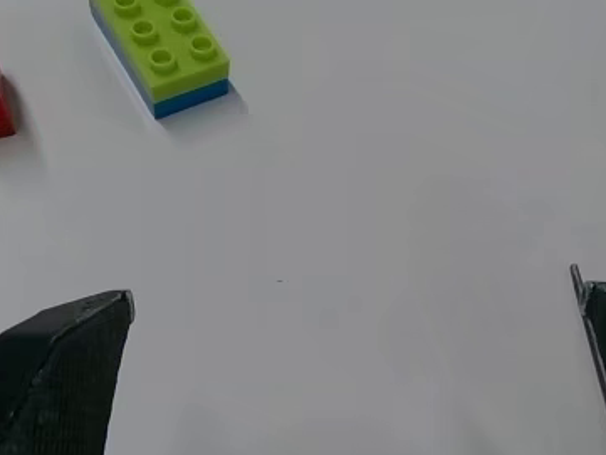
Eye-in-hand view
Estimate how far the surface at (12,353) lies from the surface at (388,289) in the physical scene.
Roughly 164 millimeters.
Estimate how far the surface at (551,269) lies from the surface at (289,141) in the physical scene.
Roughly 105 millimeters.
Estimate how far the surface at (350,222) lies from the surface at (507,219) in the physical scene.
Roughly 59 millimeters.
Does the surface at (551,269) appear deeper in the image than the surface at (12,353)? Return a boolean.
True
